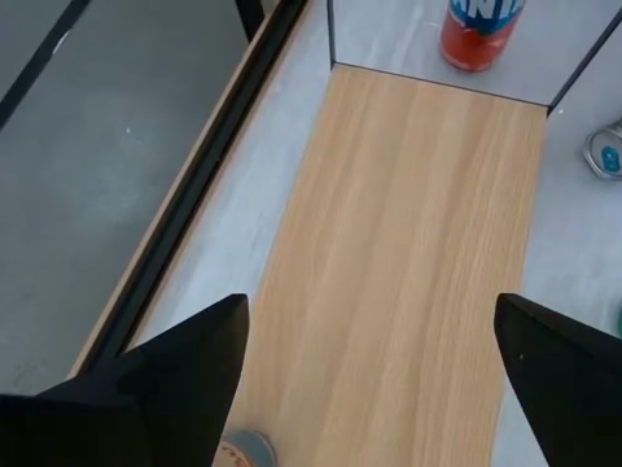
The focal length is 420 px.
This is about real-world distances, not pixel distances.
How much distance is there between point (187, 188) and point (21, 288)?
115.2cm

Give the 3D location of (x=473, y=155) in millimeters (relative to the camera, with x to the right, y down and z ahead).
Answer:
(139, -67, 351)

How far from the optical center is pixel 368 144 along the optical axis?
362mm

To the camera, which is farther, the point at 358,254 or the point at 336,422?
the point at 358,254

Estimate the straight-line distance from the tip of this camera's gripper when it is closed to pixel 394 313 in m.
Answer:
0.219

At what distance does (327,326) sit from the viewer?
1.048 feet

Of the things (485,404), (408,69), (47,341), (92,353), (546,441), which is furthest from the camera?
(47,341)

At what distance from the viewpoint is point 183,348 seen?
2.96 inches

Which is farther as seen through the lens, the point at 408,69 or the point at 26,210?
the point at 26,210

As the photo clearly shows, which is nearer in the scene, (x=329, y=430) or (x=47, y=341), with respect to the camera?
(x=329, y=430)

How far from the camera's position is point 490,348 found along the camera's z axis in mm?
302

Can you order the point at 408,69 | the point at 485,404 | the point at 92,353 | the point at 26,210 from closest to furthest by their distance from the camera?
1. the point at 485,404
2. the point at 92,353
3. the point at 408,69
4. the point at 26,210

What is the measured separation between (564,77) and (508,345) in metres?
0.426

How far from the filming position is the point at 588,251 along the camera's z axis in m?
0.360

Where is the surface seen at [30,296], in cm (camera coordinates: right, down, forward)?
(-82.1, 18.4, 125.2)

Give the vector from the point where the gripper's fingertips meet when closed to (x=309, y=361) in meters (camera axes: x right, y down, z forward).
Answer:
(-0.016, 0.075, 0.203)

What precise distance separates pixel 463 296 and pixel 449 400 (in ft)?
0.251

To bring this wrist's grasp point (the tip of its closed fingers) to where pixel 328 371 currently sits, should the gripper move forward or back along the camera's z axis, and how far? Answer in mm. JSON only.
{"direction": "forward", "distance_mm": 200}

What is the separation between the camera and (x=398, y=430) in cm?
29.2

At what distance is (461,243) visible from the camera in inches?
12.99

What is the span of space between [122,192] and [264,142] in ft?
3.466

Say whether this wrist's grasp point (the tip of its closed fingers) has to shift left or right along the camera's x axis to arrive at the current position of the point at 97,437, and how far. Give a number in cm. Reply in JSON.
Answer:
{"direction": "left", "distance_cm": 4.1}

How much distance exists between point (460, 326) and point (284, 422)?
148 mm

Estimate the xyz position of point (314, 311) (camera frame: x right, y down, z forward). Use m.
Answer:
(0.003, 0.060, 0.323)

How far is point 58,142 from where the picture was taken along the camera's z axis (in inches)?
55.28

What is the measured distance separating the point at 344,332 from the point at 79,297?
116.0 centimetres

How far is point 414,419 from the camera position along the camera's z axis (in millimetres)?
293
